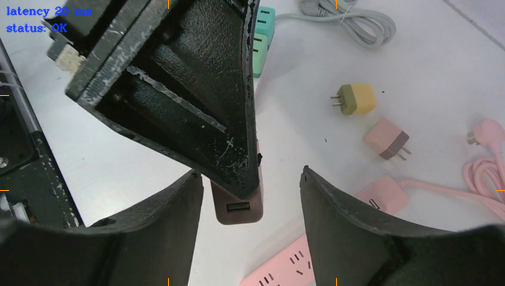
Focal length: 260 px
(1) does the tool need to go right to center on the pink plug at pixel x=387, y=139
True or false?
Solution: True
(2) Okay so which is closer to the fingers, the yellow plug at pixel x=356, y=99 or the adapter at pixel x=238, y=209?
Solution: The hand is nearer to either the yellow plug at pixel x=356, y=99 or the adapter at pixel x=238, y=209, and that one is the adapter.
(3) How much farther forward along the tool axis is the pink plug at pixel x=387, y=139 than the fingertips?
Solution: Ignoring sideways offset, the pink plug at pixel x=387, y=139 is ahead of the fingertips along the gripper's axis by 5.6 inches.
